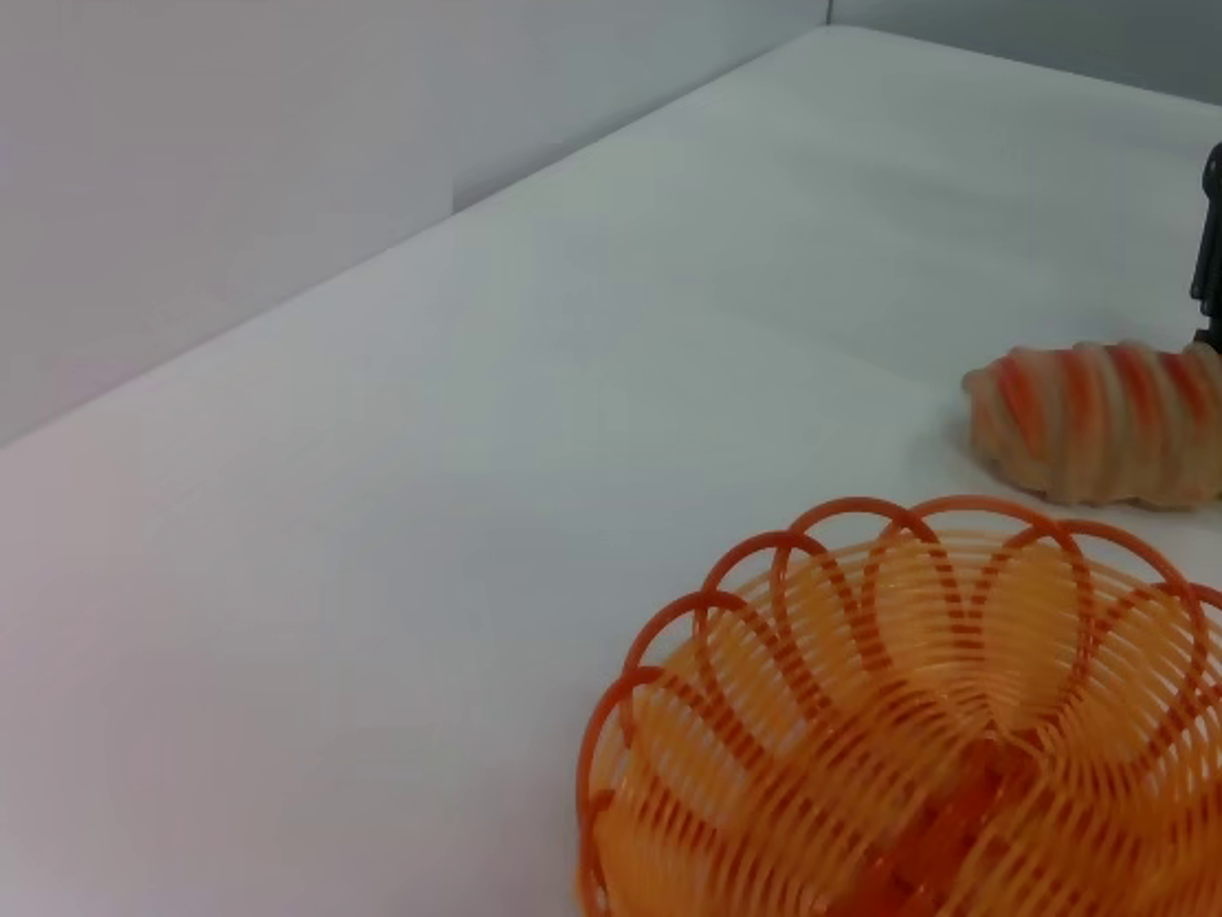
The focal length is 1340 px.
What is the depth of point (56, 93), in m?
0.37
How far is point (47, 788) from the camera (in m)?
0.30
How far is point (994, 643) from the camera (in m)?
0.32
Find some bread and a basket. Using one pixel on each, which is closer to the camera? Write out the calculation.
Bread: pixel (1100, 423), depth ~ 39.1 cm
Basket: pixel (946, 744), depth ~ 30.4 cm
Comparison: 30.4 < 39.1
Closer: basket
